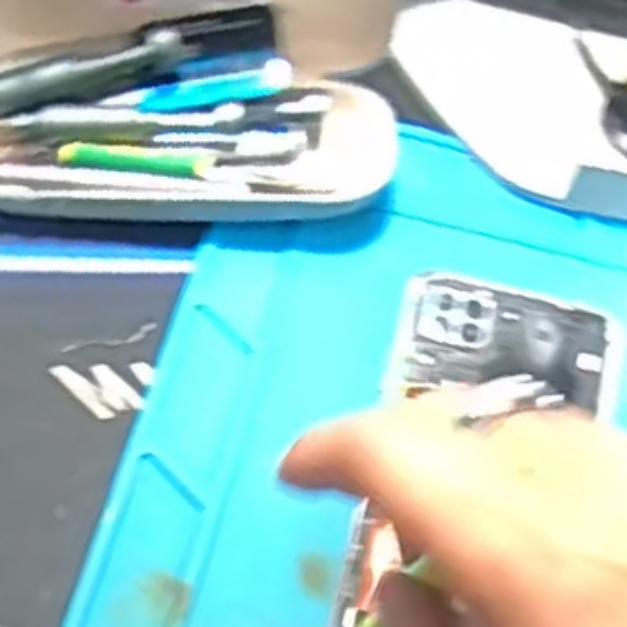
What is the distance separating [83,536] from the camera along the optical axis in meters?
0.346

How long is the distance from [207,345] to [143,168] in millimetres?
69

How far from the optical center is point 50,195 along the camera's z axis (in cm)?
40.0

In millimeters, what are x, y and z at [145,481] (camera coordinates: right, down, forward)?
(-55, 55, 356)

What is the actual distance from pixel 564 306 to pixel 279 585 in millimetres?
144

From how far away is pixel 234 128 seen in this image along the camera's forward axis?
41.6 centimetres

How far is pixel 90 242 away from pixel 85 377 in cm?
5.7

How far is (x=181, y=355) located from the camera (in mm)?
383

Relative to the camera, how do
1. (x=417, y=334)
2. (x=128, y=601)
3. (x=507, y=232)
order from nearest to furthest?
(x=128, y=601) → (x=417, y=334) → (x=507, y=232)

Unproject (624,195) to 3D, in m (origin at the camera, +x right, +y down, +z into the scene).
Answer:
(0.113, -0.043, 0.421)

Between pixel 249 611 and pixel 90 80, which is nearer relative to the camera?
pixel 249 611

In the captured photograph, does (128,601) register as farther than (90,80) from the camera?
No

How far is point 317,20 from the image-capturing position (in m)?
0.417

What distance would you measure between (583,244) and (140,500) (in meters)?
0.191

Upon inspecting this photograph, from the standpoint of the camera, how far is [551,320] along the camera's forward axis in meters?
0.397

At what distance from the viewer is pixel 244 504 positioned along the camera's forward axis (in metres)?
0.357

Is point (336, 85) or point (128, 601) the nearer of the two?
point (128, 601)

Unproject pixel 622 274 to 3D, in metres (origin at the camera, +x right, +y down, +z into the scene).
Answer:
(0.112, -0.014, 0.417)

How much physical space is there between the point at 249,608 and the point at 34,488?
0.081 m

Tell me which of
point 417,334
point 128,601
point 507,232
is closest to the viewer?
point 128,601

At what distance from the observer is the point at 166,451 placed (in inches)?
14.29

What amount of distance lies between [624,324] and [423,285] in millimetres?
72

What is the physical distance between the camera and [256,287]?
39.9 cm
